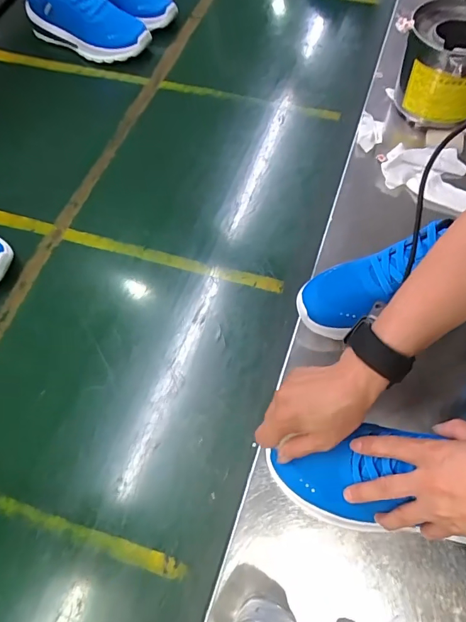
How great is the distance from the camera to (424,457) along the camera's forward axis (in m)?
0.31

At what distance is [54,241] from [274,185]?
0.33m

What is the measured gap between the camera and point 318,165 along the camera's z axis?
667 millimetres

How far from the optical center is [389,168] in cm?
57.6

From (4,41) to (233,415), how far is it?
827mm

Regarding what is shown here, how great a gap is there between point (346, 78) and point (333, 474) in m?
0.70

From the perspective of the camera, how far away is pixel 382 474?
33.8 cm

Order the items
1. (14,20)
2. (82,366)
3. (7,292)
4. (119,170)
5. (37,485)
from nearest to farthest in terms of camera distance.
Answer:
(37,485), (82,366), (7,292), (119,170), (14,20)

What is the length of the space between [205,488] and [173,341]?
183 mm

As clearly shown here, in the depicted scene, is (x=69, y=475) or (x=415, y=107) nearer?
(x=69, y=475)

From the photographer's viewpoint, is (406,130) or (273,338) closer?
(273,338)

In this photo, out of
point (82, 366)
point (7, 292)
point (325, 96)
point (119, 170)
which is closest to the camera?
point (82, 366)

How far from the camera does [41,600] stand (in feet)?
1.38

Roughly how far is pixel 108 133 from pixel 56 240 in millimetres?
295

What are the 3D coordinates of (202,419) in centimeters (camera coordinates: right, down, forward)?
(-3.4, 12.8, 48.0)

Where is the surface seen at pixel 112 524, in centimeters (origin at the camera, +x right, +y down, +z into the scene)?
(-12.6, 22.8, 44.0)

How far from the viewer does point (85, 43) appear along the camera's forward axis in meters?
0.79

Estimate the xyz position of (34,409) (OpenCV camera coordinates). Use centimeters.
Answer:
(-22.8, 11.7, 49.9)

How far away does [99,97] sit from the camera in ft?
2.67

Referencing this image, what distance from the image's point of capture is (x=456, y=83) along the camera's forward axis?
1.817 ft

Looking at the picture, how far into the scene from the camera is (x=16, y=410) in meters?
0.50

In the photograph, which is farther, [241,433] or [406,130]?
[406,130]

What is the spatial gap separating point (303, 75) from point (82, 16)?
1.297 ft
